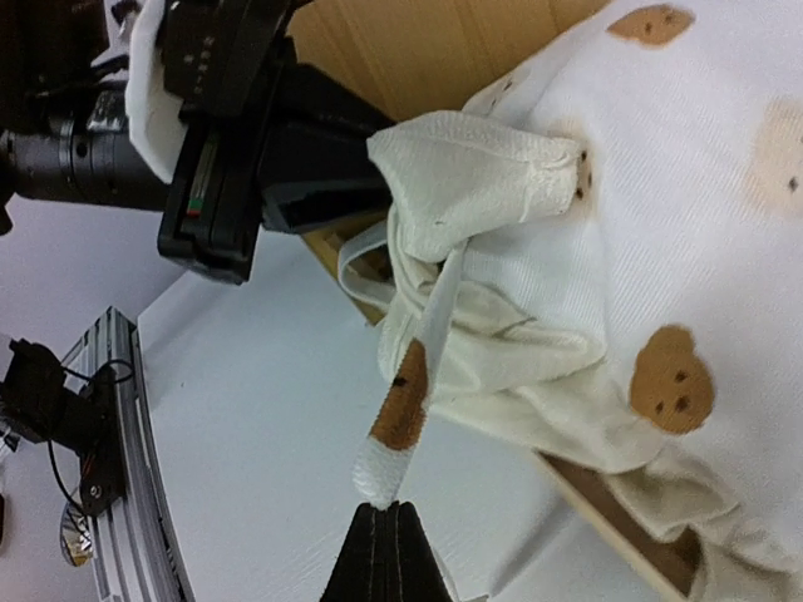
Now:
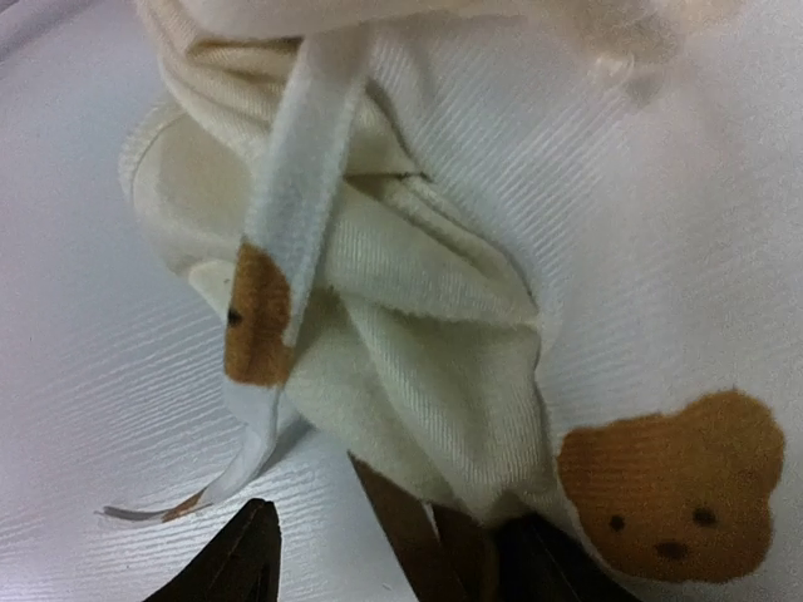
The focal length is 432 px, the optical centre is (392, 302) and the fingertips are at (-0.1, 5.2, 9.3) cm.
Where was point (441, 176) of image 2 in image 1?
[539, 315]
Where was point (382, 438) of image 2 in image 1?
[547, 437]
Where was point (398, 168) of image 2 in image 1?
[517, 320]
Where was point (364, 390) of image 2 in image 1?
[533, 419]
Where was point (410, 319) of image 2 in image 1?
[552, 381]
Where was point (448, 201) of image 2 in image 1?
[544, 323]
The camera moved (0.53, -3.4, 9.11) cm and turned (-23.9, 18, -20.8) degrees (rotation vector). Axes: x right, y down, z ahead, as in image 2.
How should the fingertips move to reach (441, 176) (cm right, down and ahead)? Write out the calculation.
Match in image 1: (539, 315)
Lens distortion: too large to triangulate
Depth ≈ 7.3 cm
Right of the camera = (x - centre x) * depth / focal length = (441 - 392) * 7.3 / 432 = 0.8 cm
Down from the camera = (y - centre y) * depth / focal length = (176 - 302) * 7.3 / 432 = -2.1 cm
From the fingertips = (right, down, depth) - fingertips = (0.8, -2.1, 7.3) - (-0.1, 5.2, 9.3) = (0.9, -7.3, -2.0) cm
Is that point where the fingertips would close? no
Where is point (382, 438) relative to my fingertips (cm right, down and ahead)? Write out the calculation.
Match in image 1: (547, 437)
Lens distortion: too large to triangulate
Depth ≈ 7.5 cm
Right of the camera = (x - centre x) * depth / focal length = (382 - 392) * 7.5 / 432 = -0.2 cm
Down from the camera = (y - centre y) * depth / focal length = (438 - 302) * 7.5 / 432 = 2.4 cm
From the fingertips = (right, down, depth) - fingertips = (-0.2, 2.4, 7.5) - (-0.1, 5.2, 9.3) = (-0.1, -2.8, -1.8) cm
Is that point where the fingertips would close? no
